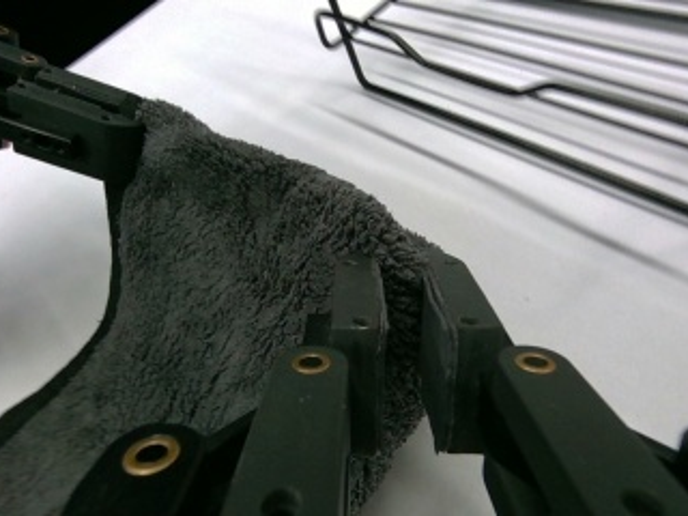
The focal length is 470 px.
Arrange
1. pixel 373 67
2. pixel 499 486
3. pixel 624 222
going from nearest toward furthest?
1. pixel 499 486
2. pixel 624 222
3. pixel 373 67

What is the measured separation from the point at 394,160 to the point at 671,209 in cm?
12.3

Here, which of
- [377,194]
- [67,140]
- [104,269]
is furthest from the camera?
[104,269]

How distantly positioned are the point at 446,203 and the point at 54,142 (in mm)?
154

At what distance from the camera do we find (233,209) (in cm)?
14.6

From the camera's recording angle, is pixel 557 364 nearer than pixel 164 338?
Yes

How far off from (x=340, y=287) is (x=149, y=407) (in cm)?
12.0

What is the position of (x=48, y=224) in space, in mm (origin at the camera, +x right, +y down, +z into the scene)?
(-194, -22, 311)

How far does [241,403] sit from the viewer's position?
0.135 metres

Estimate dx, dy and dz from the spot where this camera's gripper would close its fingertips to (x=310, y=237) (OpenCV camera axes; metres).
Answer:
(-0.020, -0.012, 0.008)

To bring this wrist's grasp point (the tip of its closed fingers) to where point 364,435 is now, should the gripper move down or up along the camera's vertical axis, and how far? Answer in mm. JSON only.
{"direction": "down", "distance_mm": 23}

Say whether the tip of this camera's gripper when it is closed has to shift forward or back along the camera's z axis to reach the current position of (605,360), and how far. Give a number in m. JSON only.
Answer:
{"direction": "forward", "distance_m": 0.041}

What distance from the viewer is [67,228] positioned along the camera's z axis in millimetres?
300

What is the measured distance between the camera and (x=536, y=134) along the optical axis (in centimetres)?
21.8

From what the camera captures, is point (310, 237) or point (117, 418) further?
point (117, 418)

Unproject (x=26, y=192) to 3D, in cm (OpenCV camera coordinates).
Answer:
(-23.1, -4.8, 34.4)

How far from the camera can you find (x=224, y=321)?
0.148 meters

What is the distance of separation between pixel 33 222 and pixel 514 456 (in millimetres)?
348

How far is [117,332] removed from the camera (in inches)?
7.35

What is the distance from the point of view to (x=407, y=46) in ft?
0.937

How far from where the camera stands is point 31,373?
237 mm

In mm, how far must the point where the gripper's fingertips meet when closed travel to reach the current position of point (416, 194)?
117

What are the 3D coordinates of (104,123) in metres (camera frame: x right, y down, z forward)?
(-0.078, -0.044, 0.154)

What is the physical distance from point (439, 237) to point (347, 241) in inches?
3.98

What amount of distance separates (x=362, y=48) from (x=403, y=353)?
0.259 metres

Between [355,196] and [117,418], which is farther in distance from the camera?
[117,418]

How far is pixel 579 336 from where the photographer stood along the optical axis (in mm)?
160
